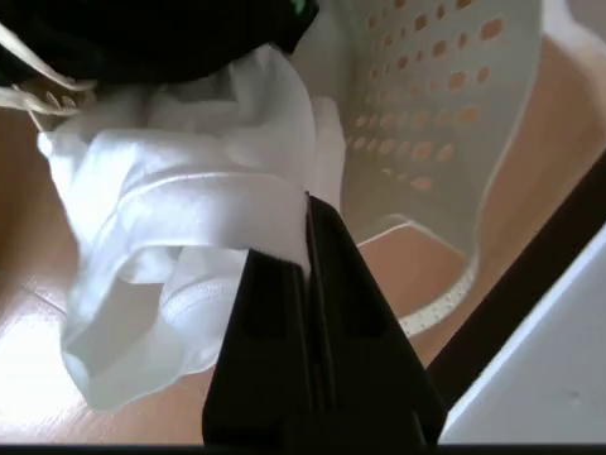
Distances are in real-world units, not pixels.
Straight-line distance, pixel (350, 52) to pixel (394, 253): thirty-one centimetres.
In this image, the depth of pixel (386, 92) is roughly forty-eight centimetres.
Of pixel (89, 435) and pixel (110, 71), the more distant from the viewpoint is pixel (89, 435).
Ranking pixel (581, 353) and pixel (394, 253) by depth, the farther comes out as pixel (394, 253).
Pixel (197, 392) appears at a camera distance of sixty-four centimetres.
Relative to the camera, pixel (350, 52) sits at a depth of fifty-six centimetres.
